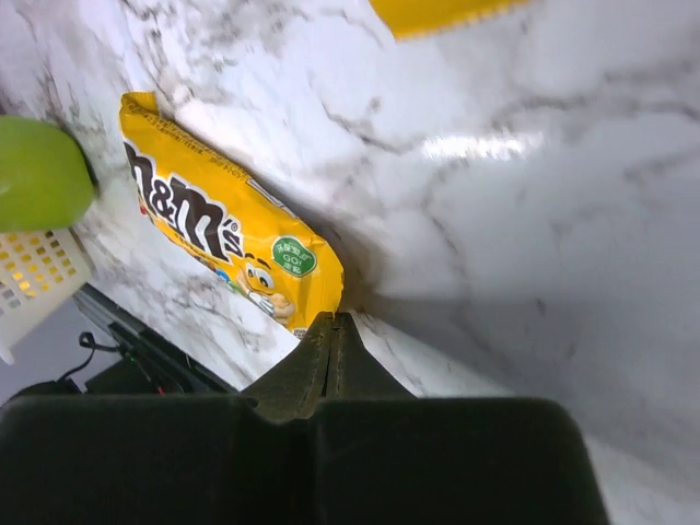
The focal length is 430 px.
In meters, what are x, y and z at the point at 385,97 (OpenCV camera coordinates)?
(0.008, -0.041, 0.105)

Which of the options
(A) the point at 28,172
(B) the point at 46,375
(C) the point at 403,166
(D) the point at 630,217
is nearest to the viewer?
(D) the point at 630,217

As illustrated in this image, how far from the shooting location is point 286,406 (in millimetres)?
71

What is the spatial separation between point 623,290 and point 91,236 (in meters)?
0.43

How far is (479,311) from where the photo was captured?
11.9 cm

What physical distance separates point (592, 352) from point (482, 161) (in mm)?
52

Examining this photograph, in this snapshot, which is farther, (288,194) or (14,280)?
(14,280)

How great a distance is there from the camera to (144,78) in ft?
0.59

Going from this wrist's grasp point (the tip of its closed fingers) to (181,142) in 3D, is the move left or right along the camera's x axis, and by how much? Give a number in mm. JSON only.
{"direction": "left", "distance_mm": 62}

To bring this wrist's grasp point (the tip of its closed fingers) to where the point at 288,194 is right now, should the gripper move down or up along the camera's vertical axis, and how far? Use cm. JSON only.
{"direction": "up", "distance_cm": 4.5}

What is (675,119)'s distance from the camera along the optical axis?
6.9cm

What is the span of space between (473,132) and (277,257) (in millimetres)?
79

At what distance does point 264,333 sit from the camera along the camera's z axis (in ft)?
0.75

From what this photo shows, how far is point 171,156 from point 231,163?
0.03m

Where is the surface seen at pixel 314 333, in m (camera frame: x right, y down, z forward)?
(-0.011, 0.019, 0.121)

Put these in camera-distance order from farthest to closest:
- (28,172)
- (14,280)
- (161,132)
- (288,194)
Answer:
(14,280)
(28,172)
(161,132)
(288,194)

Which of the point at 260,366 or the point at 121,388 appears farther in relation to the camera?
the point at 121,388

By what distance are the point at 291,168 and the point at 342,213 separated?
24 mm

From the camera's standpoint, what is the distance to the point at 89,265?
1.495 ft

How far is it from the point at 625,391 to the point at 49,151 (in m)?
0.31

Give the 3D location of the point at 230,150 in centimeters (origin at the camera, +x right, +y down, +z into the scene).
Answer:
(-4.7, -4.4, 16.3)

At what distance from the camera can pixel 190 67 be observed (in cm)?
15.3

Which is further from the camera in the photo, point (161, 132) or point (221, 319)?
point (221, 319)

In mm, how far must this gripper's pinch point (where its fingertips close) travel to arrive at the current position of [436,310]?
37

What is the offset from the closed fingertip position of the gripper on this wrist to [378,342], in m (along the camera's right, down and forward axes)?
(0.016, 0.009, 0.011)

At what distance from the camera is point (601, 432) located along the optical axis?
0.11 meters

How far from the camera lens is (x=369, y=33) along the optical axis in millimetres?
99
